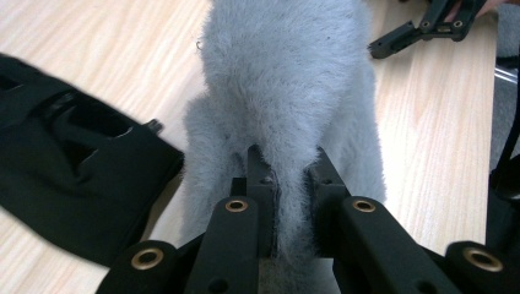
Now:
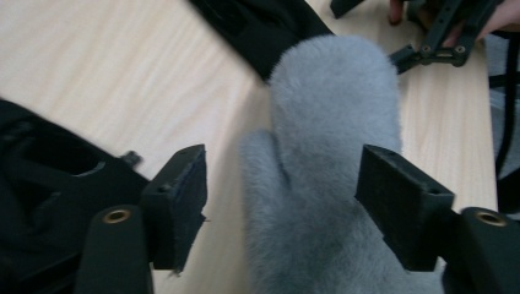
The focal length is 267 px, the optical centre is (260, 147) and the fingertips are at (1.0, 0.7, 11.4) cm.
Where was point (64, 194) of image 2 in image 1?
[101, 152]
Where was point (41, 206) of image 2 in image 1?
[84, 161]
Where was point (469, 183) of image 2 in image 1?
[463, 153]
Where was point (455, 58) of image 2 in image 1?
[453, 32]
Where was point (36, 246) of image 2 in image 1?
[82, 192]
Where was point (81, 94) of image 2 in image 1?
[110, 70]
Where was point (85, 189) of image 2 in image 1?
[118, 149]
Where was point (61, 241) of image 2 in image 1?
[101, 189]
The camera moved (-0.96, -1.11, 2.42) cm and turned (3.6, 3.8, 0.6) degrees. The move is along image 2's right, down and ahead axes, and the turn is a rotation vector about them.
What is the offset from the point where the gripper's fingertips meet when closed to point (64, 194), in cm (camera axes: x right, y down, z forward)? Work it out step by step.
In image 1: (101, 152)
Lens distortion: small
Without the rotation = (101, 152) rotated by (-3.6, -3.8, -0.6) degrees = (76, 171)
Disparity in y = 171 - 194 = -23 px
Pixels from centre = 171 - 147 = 24 px
Depth = (focal length × move down - pixels from centre × move ahead) / disparity = (267 × (-1.11) - 24 × 2.42) / (-23) = (-296.37 - 58.08) / (-23) = -354.45 / (-23) = 15.4 cm
Right of the camera = (x - centre x) × depth / focal length = (64 - 260) × 15.4 / 267 = -11.3 cm
Down from the camera = (y - centre y) × depth / focal length = (194 - 147) × 15.4 / 267 = 2.7 cm
Offset = (right, down, depth) - fingertips = (-11.3, 2.7, 15.4) - (1.0, 0.7, 11.4) = (-12.3, 2.0, 4.0) cm
Between the fingers? no
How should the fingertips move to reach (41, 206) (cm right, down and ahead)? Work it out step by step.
In image 1: (84, 161)
Lens distortion: small
Without the rotation = (84, 161) rotated by (-3.6, -3.8, -0.6) degrees = (57, 181)
Disparity in y = 181 - 206 = -25 px
Pixels from centre = 181 - 147 = 34 px
Depth = (focal length × move down - pixels from centre × move ahead) / disparity = (267 × (-1.11) - 34 × 2.42) / (-25) = (-296.37 - 82.28) / (-25) = -378.65 / (-25) = 15.1 cm
Right of the camera = (x - centre x) × depth / focal length = (41 - 260) × 15.1 / 267 = -12.4 cm
Down from the camera = (y - centre y) × depth / focal length = (206 - 147) × 15.1 / 267 = 3.3 cm
Offset = (right, down, depth) - fingertips = (-12.4, 3.3, 15.1) - (1.0, 0.7, 11.4) = (-13.4, 2.6, 3.7) cm
Between the fingers? no
